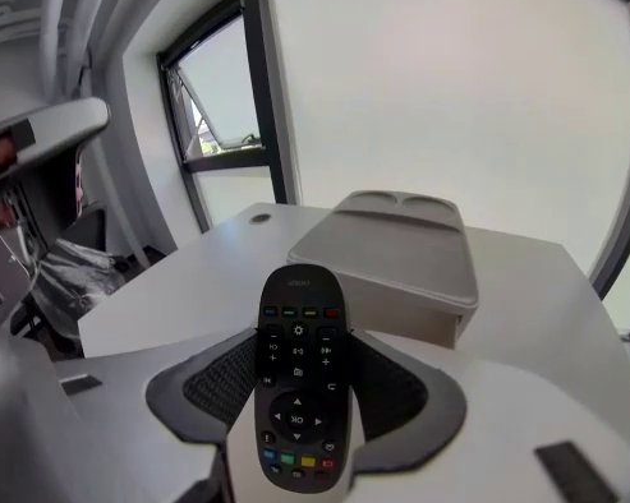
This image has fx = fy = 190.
Operator: Looking at this photo, what's the depth of the remote control? Answer in a sentence.
Robot: The remote control has a depth from the camera of 90 mm.
Operator: How much distance separates the camera from the spot at 225,127? Answer in a sentence.
Robot: Measured from the camera, the spot at 225,127 is 1120 mm away.
